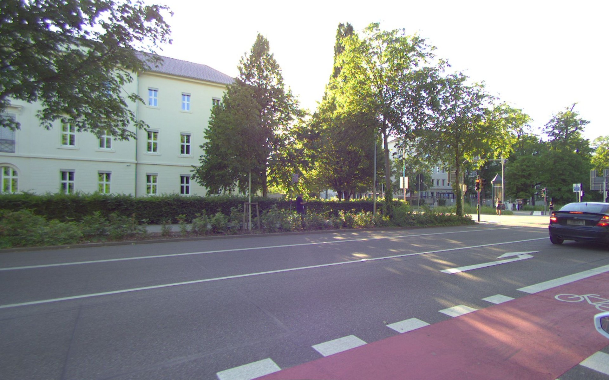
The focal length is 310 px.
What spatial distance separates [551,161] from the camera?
5346cm

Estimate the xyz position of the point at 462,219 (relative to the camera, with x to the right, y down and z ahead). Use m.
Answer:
(10.32, 1.75, 20.70)

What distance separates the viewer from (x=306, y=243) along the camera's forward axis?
1014cm

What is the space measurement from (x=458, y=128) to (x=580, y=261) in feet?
43.1

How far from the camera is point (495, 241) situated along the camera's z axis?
10.4m

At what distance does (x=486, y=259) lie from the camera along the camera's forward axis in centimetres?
737

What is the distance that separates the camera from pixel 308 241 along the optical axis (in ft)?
34.7

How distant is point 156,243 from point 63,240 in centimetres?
292

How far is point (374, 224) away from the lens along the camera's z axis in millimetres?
16846

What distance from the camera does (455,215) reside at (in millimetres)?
20814

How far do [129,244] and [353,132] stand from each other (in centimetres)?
1403

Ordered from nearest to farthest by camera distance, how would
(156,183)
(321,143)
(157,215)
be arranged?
(157,215), (321,143), (156,183)

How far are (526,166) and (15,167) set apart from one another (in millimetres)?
66222

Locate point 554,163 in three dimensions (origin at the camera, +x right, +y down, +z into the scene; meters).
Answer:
(40.18, -4.50, 50.58)

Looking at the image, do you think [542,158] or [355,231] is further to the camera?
[542,158]

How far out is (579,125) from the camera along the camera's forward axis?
52.5m

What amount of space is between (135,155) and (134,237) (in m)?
21.6

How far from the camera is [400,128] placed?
16.2 meters

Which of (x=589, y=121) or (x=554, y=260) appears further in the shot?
(x=589, y=121)

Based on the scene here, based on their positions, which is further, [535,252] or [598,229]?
[598,229]

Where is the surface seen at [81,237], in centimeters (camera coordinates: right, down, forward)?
(-755, 146, 1046)

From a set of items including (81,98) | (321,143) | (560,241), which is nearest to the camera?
(560,241)

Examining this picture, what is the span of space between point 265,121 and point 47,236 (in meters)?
8.49
